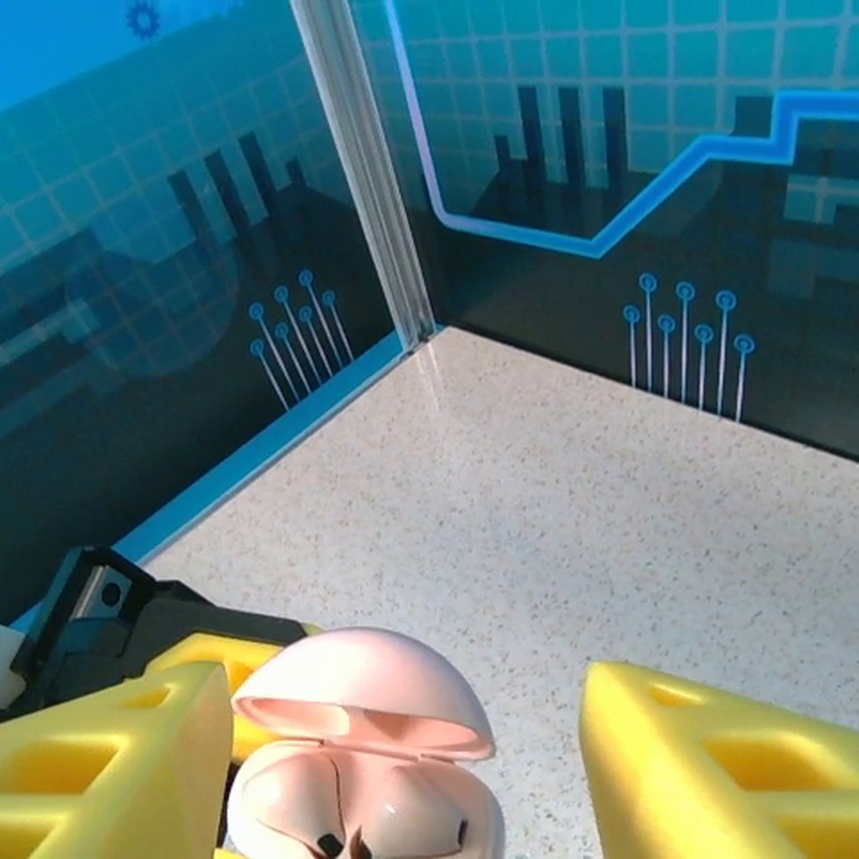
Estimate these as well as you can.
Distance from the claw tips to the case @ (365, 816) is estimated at 46 millimeters.
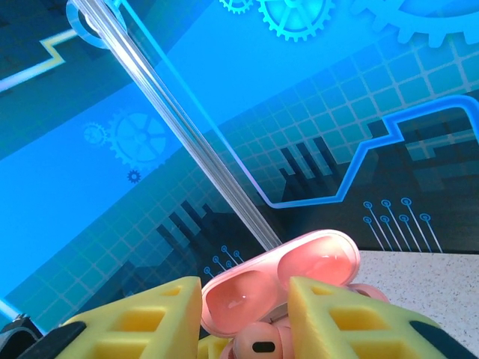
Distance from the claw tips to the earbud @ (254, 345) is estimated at 17 millimeters.
